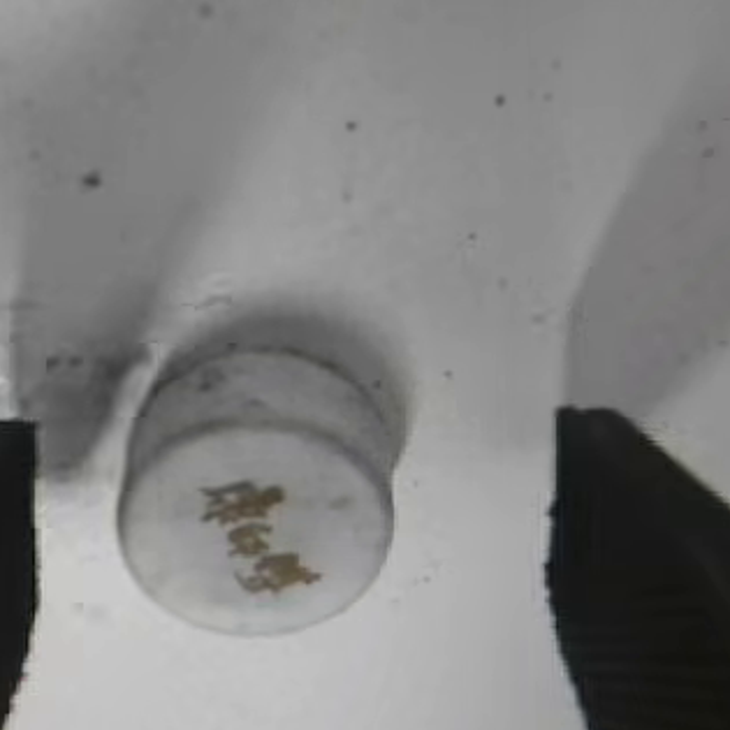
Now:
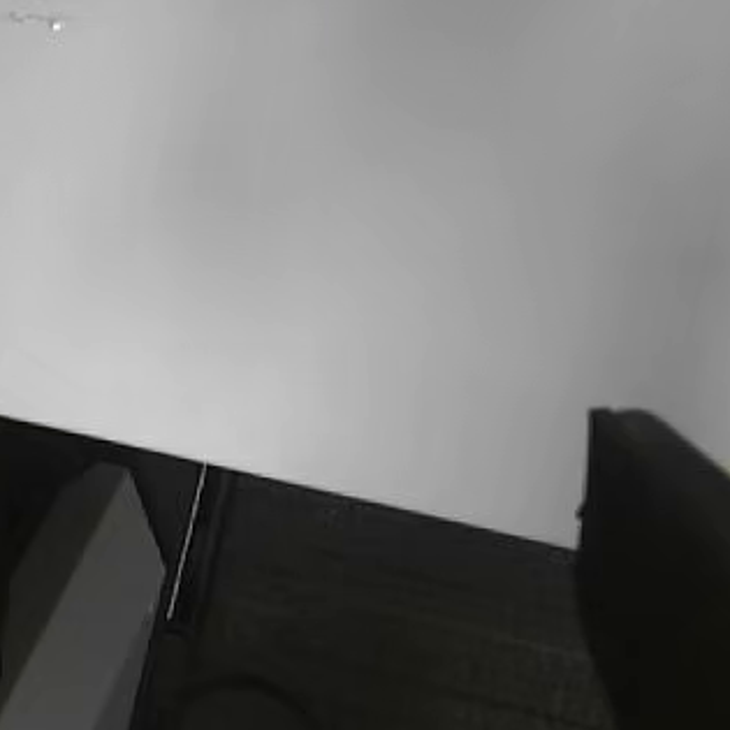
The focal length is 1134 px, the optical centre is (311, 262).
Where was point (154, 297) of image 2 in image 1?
out of view
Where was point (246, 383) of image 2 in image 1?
out of view
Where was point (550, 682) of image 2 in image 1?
hidden
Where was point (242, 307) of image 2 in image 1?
out of view
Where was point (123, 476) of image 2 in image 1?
hidden
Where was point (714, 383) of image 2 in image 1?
out of view
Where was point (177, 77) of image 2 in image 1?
out of view
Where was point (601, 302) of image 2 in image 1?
out of view
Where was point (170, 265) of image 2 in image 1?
out of view
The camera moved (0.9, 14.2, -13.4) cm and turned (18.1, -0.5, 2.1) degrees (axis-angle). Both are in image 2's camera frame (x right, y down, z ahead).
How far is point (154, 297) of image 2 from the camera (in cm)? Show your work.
Match in image 1: out of view, so can't triangulate
Estimated depth: about 26.0 cm
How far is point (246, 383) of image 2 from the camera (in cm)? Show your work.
Match in image 1: out of view, so can't triangulate
Estimated depth: about 26.3 cm
